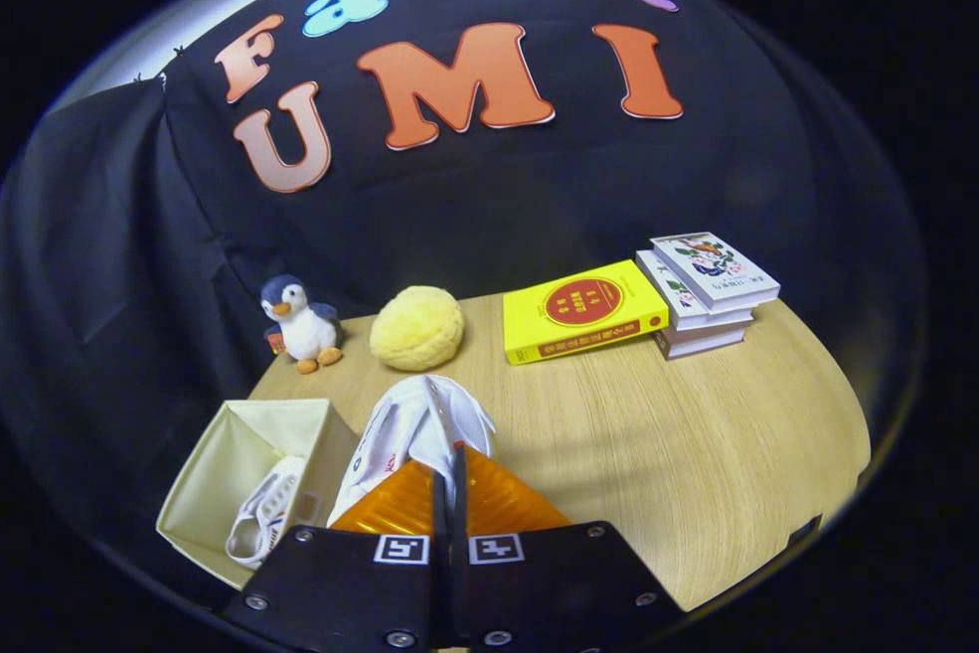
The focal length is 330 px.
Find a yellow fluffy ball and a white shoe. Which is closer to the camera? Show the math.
Yellow fluffy ball: pixel (418, 326), depth ≈ 50.7 cm
White shoe: pixel (281, 475), depth ≈ 35.5 cm
Depths: 35.5 < 50.7
Answer: white shoe
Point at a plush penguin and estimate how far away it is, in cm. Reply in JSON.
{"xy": [307, 326], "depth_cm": 61.2}
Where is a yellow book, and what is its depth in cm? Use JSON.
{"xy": [599, 306], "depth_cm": 47.8}
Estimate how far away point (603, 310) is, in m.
0.465
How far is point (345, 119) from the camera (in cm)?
57.3
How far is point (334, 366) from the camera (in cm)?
63.2
